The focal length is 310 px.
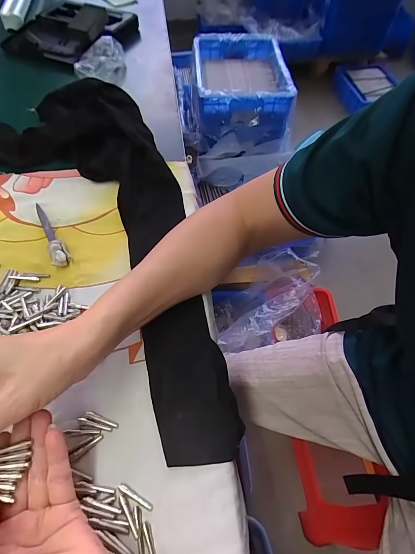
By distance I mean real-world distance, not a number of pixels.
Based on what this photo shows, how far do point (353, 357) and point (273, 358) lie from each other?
0.13 meters

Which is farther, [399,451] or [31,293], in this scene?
[399,451]

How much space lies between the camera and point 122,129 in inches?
16.25

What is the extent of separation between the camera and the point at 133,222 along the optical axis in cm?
36.5

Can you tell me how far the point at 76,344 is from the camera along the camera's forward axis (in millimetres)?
212

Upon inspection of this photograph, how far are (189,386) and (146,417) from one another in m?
0.04

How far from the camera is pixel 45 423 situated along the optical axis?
0.695ft

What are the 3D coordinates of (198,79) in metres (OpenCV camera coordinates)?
(-0.031, -0.673, 1.058)

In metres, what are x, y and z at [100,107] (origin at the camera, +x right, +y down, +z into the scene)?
(-0.147, -0.234, 0.427)

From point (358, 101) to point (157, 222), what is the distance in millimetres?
1621

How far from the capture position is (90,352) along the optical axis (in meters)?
0.22

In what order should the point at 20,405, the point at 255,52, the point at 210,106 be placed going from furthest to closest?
the point at 255,52
the point at 210,106
the point at 20,405

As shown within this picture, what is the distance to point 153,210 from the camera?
376mm

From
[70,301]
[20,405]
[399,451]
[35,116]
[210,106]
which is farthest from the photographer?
[210,106]

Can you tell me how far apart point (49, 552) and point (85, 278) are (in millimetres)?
223

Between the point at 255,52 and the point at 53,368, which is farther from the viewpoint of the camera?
the point at 255,52

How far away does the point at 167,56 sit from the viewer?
575 mm

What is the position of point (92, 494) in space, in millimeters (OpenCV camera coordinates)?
(-86, 161, 230)

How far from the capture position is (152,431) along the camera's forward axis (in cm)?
25.6

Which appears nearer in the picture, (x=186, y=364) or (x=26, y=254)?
(x=186, y=364)

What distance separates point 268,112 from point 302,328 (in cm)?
69.1

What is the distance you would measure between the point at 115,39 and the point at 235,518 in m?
0.70

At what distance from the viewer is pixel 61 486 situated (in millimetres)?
203
